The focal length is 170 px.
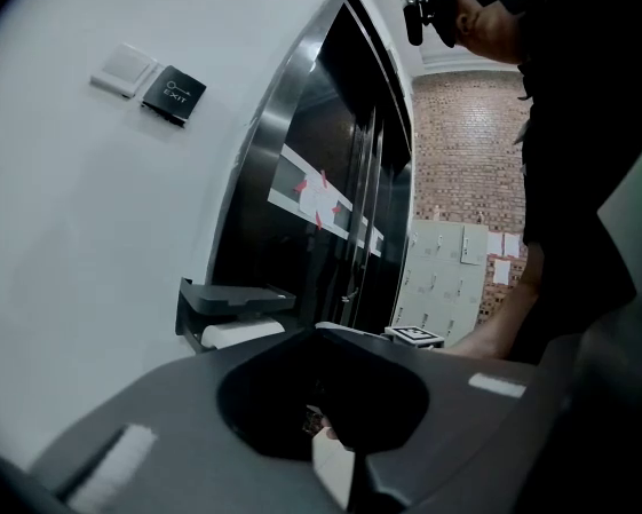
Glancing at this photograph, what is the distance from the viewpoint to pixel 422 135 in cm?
216.3

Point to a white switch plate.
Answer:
(124, 69)

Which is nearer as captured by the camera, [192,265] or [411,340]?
[411,340]

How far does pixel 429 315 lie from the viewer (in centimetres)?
172.6

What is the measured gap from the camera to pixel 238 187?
265 mm

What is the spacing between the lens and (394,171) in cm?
199.2

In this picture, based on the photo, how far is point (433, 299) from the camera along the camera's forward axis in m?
1.74

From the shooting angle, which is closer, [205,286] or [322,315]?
[205,286]

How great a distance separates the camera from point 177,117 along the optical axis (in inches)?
6.83

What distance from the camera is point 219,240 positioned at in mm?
258

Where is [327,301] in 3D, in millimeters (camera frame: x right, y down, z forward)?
(43, 280, 1064)

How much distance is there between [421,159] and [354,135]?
1.76 meters

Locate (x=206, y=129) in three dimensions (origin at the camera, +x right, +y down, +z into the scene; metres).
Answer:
(-0.205, -0.226, 0.228)

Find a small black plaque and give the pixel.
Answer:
(173,93)

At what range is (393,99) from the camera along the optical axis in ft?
3.48

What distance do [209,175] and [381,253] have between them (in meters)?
1.85

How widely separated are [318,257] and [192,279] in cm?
69.0

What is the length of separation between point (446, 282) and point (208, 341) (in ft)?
7.08

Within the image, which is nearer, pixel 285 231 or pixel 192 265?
pixel 192 265
